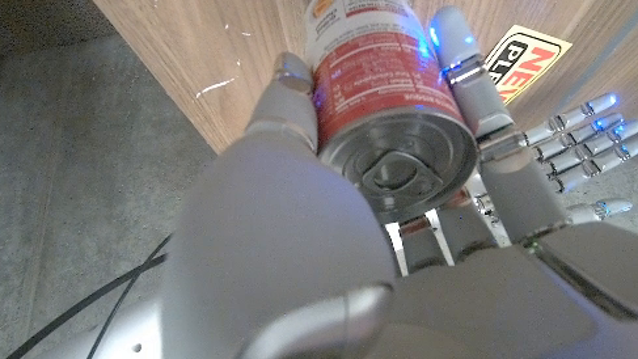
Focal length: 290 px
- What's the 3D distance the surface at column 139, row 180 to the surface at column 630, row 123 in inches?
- 41.1 inches
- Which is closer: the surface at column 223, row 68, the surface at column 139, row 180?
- the surface at column 223, row 68
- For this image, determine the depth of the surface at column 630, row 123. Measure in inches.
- 10.9 inches
